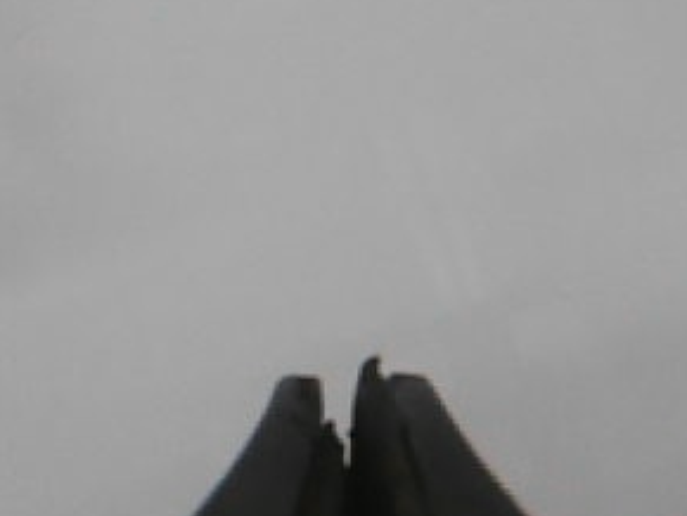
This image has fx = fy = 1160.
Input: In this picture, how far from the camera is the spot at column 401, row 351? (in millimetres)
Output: I'd say 417 millimetres.
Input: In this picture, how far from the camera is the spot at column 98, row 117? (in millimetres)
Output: I'd say 357 millimetres.
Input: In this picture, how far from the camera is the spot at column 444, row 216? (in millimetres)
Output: I'd say 404 millimetres.
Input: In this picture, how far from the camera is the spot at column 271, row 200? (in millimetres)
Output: I'd say 383 millimetres.
